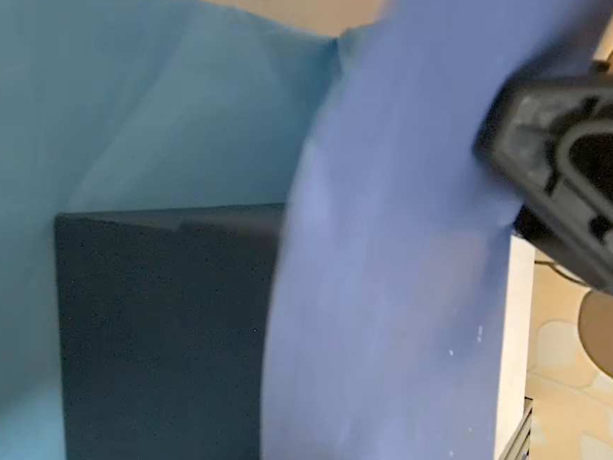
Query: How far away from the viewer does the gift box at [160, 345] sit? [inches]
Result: about 3.4 inches
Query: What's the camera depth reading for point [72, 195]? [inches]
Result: about 4.4 inches
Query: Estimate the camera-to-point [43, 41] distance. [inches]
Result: about 4.1 inches
